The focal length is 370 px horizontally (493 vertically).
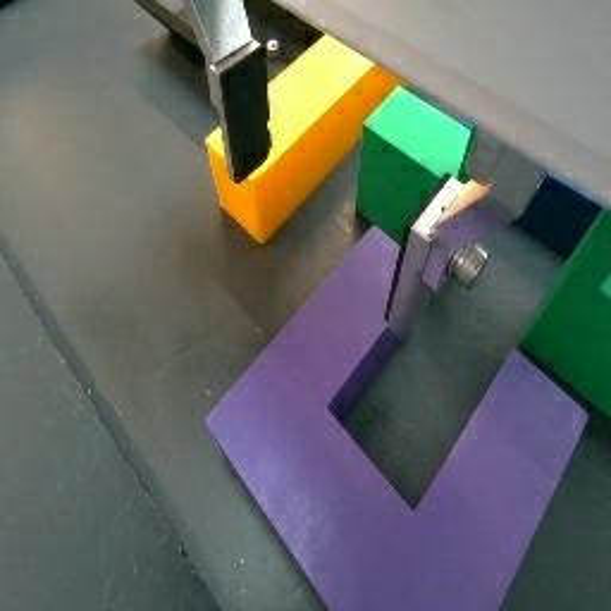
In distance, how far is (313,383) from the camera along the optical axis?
143 millimetres

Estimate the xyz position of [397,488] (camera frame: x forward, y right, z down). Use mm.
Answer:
(154, 41, 57)

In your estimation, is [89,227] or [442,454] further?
[89,227]

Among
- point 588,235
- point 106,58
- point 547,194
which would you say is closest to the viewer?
point 588,235

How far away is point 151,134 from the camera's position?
0.26m

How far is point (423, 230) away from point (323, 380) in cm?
5.6

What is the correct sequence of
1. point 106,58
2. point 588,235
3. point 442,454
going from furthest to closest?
point 106,58 > point 442,454 > point 588,235

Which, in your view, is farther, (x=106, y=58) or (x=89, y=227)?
(x=106, y=58)

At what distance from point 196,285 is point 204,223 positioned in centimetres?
3.3

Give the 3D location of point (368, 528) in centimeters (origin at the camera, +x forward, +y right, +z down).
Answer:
(12.1, 2.3, 5.5)

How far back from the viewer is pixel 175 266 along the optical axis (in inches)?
8.19

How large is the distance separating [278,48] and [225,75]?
0.14 meters

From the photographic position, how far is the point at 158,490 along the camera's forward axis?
0.16 m

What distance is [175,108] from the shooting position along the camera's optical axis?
266mm

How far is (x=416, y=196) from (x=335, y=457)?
0.335ft

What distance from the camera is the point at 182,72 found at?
284 mm

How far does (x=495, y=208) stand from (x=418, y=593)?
88mm

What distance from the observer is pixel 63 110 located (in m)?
0.27

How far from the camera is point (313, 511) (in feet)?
0.41

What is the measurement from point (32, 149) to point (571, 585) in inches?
13.72

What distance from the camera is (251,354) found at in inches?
7.21

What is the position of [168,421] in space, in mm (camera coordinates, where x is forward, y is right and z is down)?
(171, -60, 40)

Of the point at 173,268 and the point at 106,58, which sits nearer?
the point at 173,268
